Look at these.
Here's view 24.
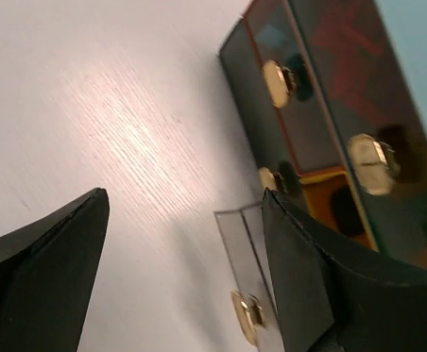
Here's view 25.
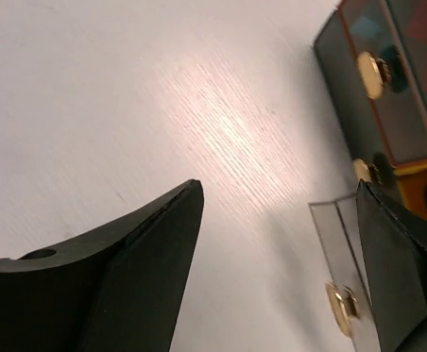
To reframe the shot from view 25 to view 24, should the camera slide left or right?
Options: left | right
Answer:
right
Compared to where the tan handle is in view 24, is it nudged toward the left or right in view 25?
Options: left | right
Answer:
right
